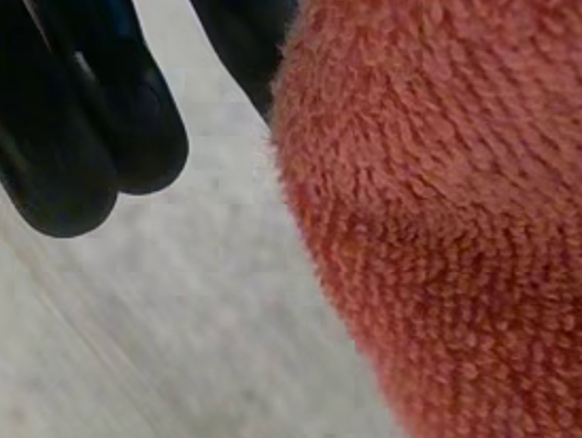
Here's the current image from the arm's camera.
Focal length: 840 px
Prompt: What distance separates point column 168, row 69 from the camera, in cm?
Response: It's about 86.3 centimetres away.

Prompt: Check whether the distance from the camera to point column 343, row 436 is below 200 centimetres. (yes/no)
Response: yes

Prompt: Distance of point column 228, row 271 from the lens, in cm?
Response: Roughly 78.8 centimetres from the viewpoint.

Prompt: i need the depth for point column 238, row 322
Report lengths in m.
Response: Looks like 0.769 metres.

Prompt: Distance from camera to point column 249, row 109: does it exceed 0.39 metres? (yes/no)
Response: yes

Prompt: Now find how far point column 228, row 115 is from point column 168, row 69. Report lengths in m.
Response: Close to 0.080 metres.

